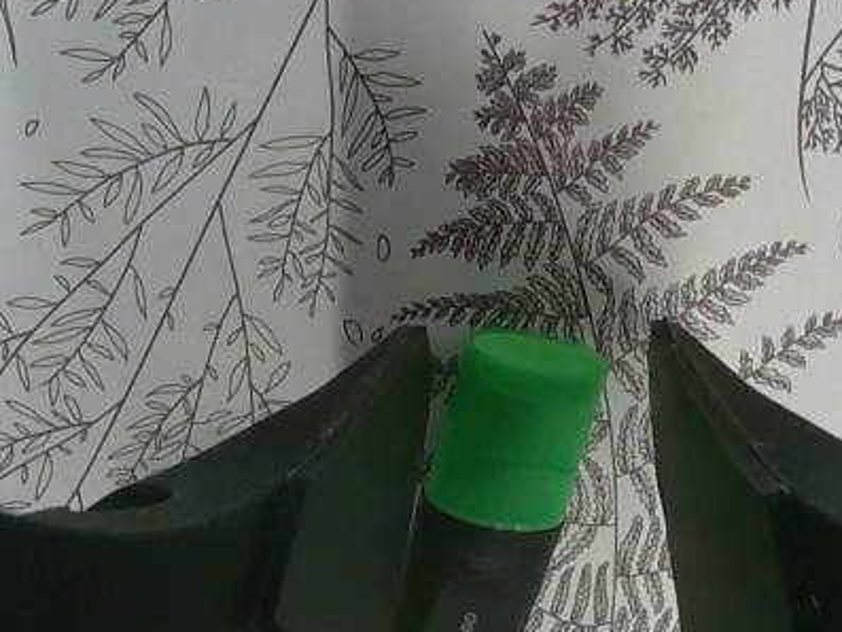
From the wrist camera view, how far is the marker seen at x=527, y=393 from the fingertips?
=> The fingertips are 16mm from the marker seen at x=527, y=393.
